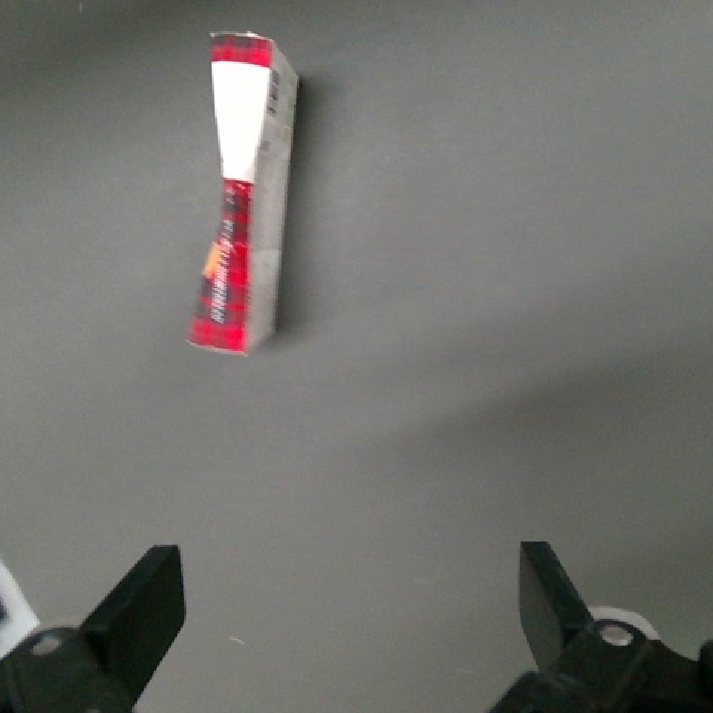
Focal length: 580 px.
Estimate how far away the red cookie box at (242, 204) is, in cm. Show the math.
Actual span ≈ 21.1 cm
Edges: (231, 353), (256, 34)
Span in the image = √((256 - 231)² + (353 - 34)²) = 320 px
Depth = focal length · actual span / span in the image = 580 · 21.1 / 320 = 38.2 cm
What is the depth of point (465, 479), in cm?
53.3
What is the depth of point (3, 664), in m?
0.102
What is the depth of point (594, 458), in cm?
52.1
